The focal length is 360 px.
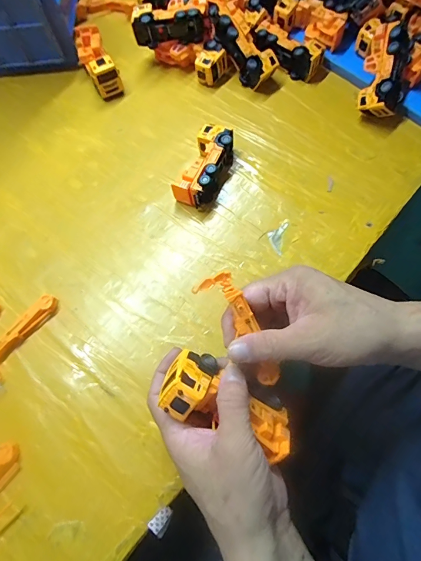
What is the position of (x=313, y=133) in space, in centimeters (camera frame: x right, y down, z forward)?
(13.6, -19.6, 48.0)

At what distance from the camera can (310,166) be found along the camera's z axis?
17.99 inches

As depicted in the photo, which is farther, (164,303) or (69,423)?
(164,303)

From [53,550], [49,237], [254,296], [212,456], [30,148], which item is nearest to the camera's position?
[212,456]

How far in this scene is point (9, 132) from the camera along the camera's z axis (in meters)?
0.501

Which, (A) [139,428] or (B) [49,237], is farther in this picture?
(B) [49,237]

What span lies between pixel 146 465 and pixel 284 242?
0.274 metres

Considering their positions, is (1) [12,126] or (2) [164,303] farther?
(1) [12,126]

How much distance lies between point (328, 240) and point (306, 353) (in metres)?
0.205

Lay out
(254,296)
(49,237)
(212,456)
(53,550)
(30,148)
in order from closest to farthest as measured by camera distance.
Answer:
(212,456)
(254,296)
(53,550)
(49,237)
(30,148)

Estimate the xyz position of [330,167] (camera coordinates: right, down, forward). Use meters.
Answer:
(0.151, -0.142, 0.454)

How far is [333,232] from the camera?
1.372ft

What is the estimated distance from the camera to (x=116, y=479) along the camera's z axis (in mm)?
333

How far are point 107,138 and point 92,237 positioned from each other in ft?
0.489

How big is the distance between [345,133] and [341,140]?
13 mm

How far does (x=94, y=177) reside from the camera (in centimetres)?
46.2

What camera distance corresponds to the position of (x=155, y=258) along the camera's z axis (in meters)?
0.419

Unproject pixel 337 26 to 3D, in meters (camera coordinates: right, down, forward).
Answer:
(0.173, -0.345, 0.490)

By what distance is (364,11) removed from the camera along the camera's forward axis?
0.477 meters

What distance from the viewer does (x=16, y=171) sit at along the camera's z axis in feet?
1.576

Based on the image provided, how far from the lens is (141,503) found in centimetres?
32.3

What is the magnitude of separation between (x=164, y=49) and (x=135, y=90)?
0.072 meters

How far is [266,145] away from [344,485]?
0.405 metres
